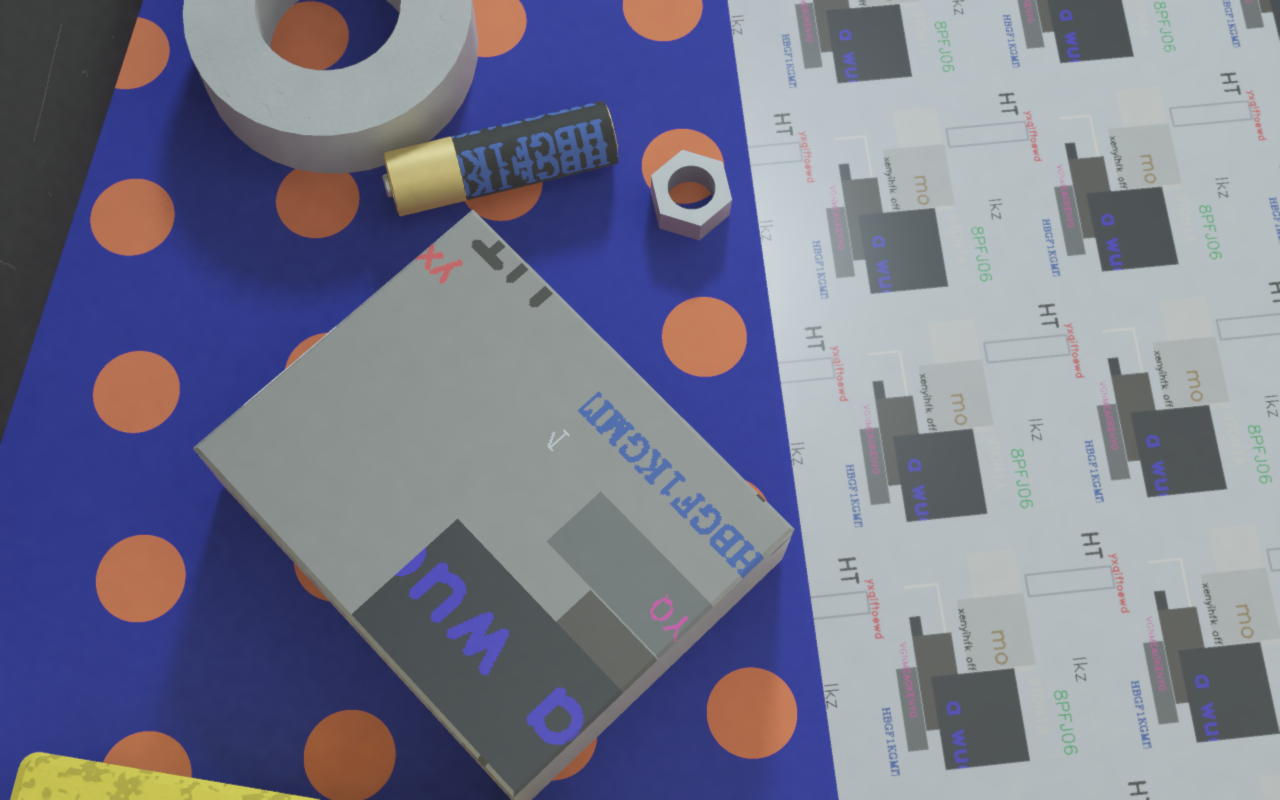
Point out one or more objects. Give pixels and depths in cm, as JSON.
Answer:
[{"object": "battery", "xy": [500, 158], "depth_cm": 38.3}]

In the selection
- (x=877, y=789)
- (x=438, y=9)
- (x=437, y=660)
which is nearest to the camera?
(x=437, y=660)

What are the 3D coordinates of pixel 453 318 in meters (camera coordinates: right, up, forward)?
(-0.037, 0.016, 0.355)

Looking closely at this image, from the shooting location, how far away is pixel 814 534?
114.4 cm

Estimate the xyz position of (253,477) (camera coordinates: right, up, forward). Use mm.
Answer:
(-75, -15, 345)

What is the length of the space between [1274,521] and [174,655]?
938 mm

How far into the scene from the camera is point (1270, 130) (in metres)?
1.24

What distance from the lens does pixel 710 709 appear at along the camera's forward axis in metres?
0.36

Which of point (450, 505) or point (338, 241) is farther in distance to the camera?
point (338, 241)

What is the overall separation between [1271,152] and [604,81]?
94.6 centimetres

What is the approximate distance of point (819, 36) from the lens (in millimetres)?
1254

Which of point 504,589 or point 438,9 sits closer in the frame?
point 504,589

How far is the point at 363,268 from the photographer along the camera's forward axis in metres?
0.39

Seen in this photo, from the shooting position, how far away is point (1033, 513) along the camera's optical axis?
1.15 meters

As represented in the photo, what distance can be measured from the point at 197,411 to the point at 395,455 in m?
0.06

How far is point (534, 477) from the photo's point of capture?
346 millimetres

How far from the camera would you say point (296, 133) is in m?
0.38

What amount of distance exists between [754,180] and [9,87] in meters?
0.90
